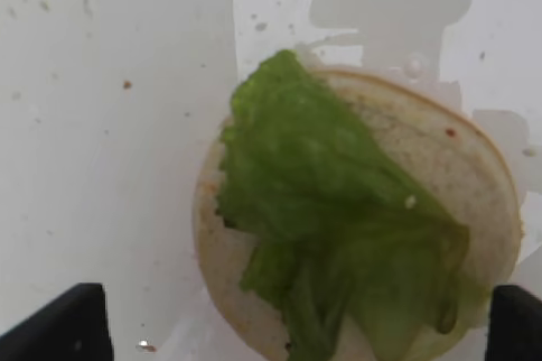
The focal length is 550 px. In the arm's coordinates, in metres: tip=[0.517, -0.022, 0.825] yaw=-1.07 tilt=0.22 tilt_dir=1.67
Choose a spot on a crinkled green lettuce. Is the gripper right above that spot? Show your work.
Crinkled green lettuce: at (329, 227)
Where the gripper would land: (315, 281)
Error right in the image ≈ 0.004 m
Error up in the image ≈ 0.015 m
Image right, in the arm's axes = (cos(yaw), sin(yaw)) = (cos(-1.07), sin(-1.07)) = (0.480, -0.877)
Image up, in the arm's axes = (-sin(yaw), cos(yaw)) = (0.877, 0.480)
Move = error right * image right + error up * image up = 0.004 * (0.480, -0.877) + 0.015 * (0.877, 0.480) = (0.015, 0.004) m
Target = tip + move = (0.517, -0.022) + (0.015, 0.004) = (0.532, -0.018) m
Distance to move = sqrt(0.015^2 + 0.004^2) = 0.016 m
Lined up (within 0.02 m)? 0.016 < 0.02, so yes
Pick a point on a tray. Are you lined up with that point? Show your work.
Tray: at (73, 91)
Where the gripper would land: (315, 281)
Error right in the image ≈ -0.077 m
Error up in the image ≈ 0.042 m
Image right, in the arm's axes = (cos(yaw), sin(yaw)) = (cos(-1.07), sin(-1.07)) = (0.480, -0.877)
Image up, in the arm's axes = (-sin(yaw), cos(yaw)) = (0.877, 0.480)
Move = error right * image right + error up * image up = -0.077 * (0.480, -0.877) + 0.042 * (0.877, 0.480) = (0.000, 0.088) m
Target = tip + move = (0.517, -0.022) + (0.000, 0.088) = (0.517, 0.066) m
Distance to move = sqrt(0.000^2 + 0.088^2) = 0.088 m
Lined up (within 0.02 m)? 0.088 >= 0.02, so no
